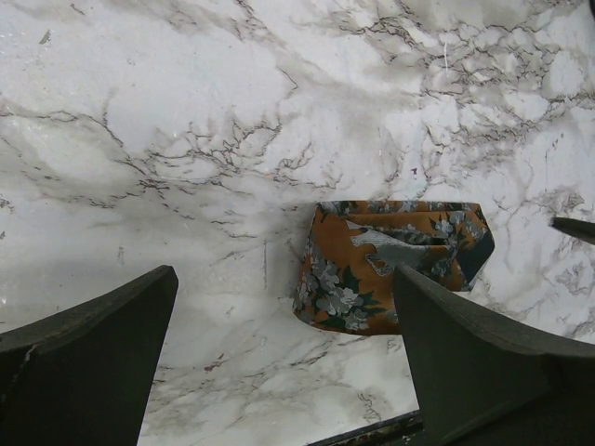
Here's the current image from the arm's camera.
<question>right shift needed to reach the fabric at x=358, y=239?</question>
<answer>yes</answer>
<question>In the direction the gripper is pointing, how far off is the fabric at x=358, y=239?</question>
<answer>It's 3.9 cm.</answer>
